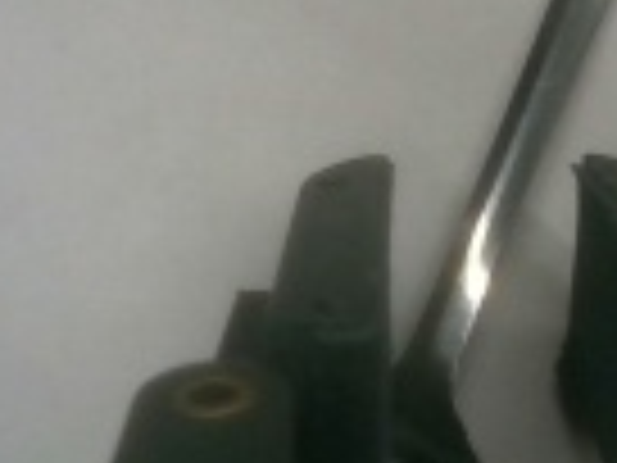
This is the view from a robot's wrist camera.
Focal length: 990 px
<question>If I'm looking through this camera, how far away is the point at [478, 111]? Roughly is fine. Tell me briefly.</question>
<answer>From the lens, the point at [478, 111] is about 5 inches away.</answer>
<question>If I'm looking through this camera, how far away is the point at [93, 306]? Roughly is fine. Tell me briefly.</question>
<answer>From the lens, the point at [93, 306] is about 5 inches away.</answer>
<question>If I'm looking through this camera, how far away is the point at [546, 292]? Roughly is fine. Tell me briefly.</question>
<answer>From the lens, the point at [546, 292] is about 4 inches away.</answer>
